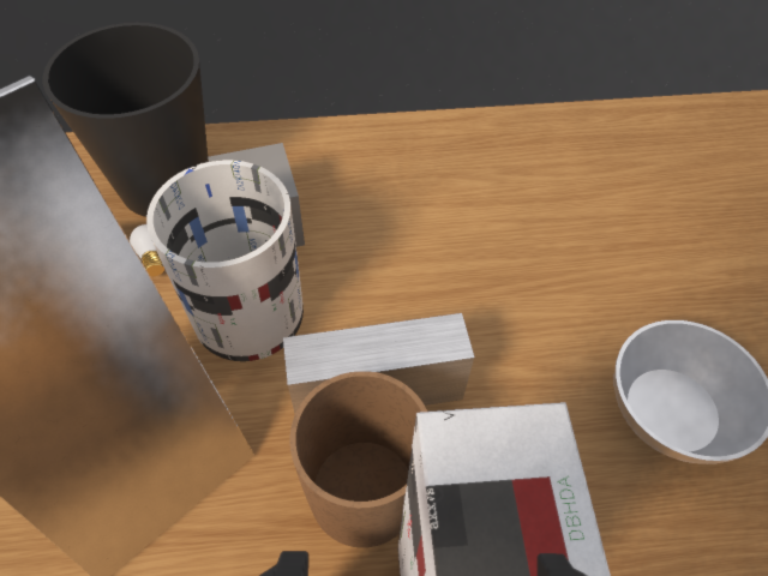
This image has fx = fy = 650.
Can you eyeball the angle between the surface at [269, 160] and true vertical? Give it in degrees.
90
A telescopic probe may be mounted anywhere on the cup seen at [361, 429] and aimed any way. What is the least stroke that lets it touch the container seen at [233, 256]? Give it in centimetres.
7
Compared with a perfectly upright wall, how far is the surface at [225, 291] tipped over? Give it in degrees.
1
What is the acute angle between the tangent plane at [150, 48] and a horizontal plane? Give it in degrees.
82
